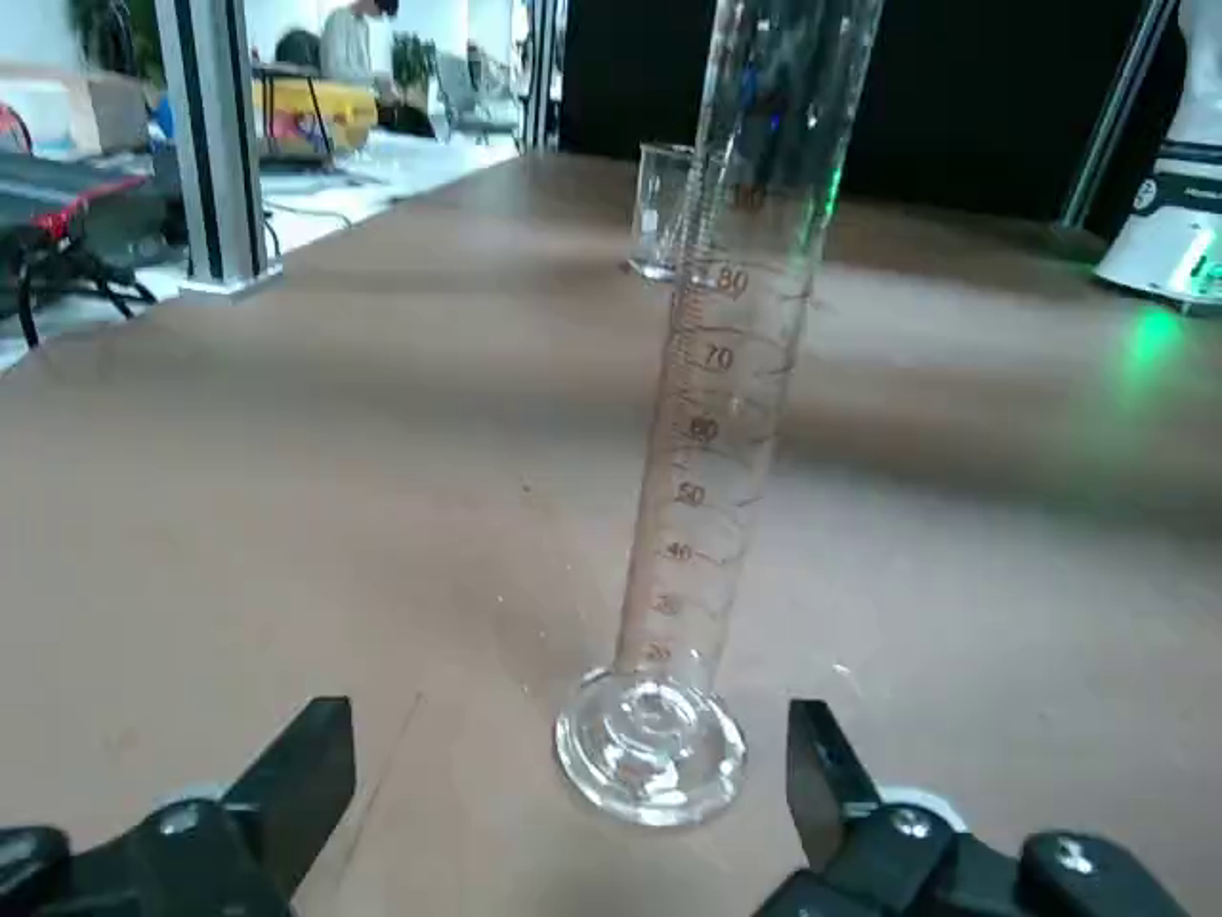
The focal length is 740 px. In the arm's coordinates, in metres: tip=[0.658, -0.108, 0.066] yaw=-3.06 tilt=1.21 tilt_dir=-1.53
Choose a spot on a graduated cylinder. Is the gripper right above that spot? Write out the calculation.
Graduated cylinder: pixel (713, 411)
Spot straight below the gripper: (557, 891)
Gap right in the image ≈ 0.025 m
Gap up in the image ≈ 0.039 m
Image right, in the arm's axes = (cos(yaw), sin(yaw)) = (cos(-3.06), sin(-3.06)) = (-0.997, -0.082)
Image up, in the arm's axes = (-sin(yaw), cos(yaw)) = (0.082, -0.997)
Move = gap right × image right + gap up × image up = 0.025 × (-0.997, -0.082) + 0.039 × (0.082, -0.997) = (-0.022, -0.041) m
New position = tip + move = (0.658, -0.108) + (-0.022, -0.041) = (0.636, -0.149) m
Distance to move = √((-0.022)² + (-0.041)²) = 0.047 m
Lined up (within 0.02 m)? 0.047 ≥ 0.02, so no
